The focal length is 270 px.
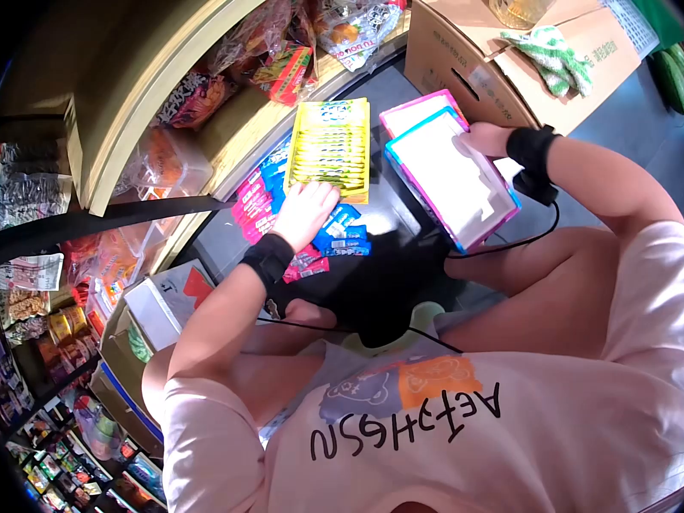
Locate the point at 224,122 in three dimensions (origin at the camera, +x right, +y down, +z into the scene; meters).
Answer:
(-0.304, -0.342, 0.563)

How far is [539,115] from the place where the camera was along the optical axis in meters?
0.260

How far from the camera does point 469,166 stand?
44.5cm

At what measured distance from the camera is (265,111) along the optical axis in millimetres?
537

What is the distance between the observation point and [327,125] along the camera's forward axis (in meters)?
0.488

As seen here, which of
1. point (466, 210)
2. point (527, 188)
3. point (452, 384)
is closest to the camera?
point (452, 384)

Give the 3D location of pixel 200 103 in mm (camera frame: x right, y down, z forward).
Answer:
(-319, -338, 450)

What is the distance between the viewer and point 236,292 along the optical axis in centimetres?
31.8

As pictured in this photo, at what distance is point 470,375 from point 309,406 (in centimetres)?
16.1

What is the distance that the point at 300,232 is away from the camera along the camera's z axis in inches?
15.87

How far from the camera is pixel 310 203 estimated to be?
395 mm

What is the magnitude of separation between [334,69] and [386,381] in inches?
24.36

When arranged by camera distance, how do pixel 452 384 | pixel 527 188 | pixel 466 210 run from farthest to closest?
pixel 466 210, pixel 527 188, pixel 452 384

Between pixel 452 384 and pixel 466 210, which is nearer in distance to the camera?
pixel 452 384

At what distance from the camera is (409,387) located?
210 mm

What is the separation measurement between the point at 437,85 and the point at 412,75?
0.113m

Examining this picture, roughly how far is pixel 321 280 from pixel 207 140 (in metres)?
0.498

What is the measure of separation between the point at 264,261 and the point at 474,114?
47.8 centimetres

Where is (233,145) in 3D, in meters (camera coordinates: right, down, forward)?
(-0.268, -0.272, 0.568)

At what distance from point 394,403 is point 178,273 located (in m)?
0.715

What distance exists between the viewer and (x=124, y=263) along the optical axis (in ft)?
1.728
